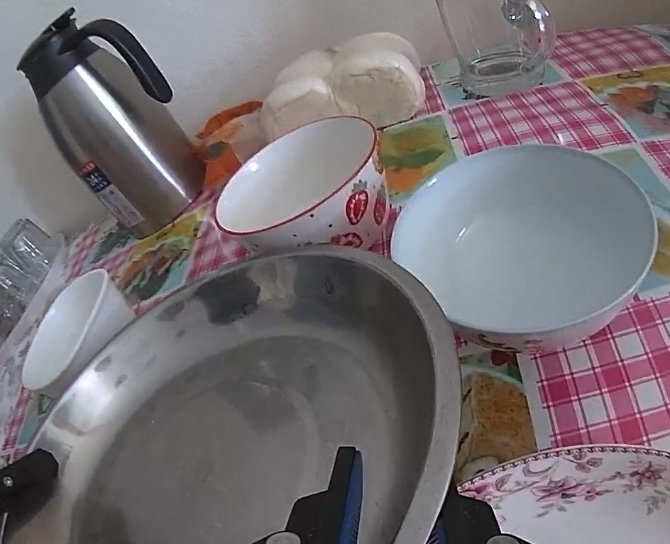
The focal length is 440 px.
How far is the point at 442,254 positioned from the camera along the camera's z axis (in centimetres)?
20.4

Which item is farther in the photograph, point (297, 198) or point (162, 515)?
point (297, 198)

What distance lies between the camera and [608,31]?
371 millimetres

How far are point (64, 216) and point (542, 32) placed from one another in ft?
2.457

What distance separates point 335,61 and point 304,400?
0.341 metres

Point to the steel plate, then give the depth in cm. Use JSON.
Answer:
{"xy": [238, 401], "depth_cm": 19.1}

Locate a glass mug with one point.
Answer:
[486,32]

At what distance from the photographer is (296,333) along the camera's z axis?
0.203 meters

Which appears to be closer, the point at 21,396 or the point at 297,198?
the point at 297,198

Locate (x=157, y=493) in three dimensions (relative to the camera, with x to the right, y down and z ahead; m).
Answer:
(-0.087, 0.099, 0.174)

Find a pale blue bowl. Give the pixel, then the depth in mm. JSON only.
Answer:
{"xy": [522, 237], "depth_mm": 199}

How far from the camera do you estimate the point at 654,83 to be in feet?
0.925

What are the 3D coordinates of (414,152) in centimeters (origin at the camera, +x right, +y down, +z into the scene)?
(6.1, -9.7, 33.7)

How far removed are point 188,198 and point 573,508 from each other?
467mm

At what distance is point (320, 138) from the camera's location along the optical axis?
303 mm

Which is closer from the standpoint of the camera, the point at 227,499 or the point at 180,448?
the point at 227,499

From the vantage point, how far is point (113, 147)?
0.409 metres

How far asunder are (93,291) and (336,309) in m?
0.264

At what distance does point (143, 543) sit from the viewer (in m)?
0.156

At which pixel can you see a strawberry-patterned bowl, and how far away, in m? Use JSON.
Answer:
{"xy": [301, 188], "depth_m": 0.316}

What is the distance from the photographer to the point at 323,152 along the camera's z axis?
303 mm
